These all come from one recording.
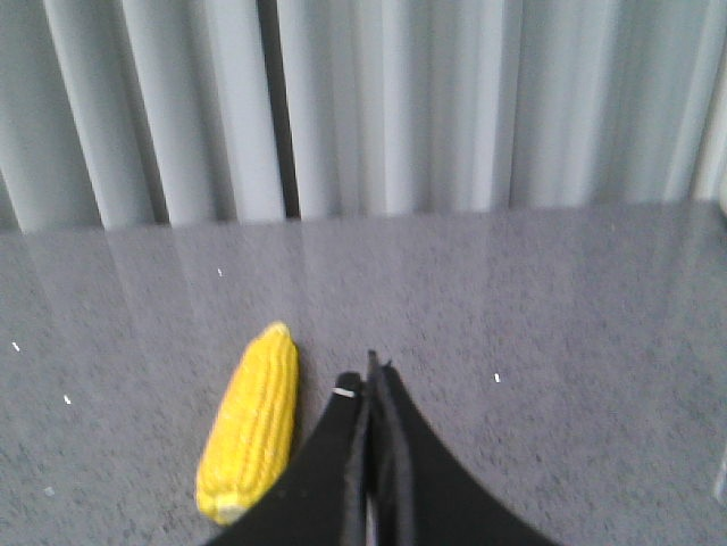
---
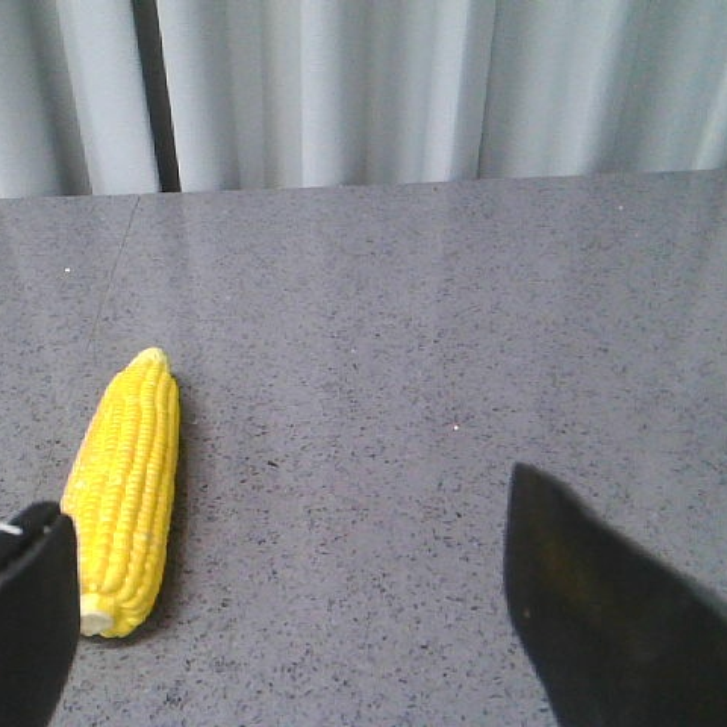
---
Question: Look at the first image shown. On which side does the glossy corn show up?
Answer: left

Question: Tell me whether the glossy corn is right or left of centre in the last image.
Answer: left

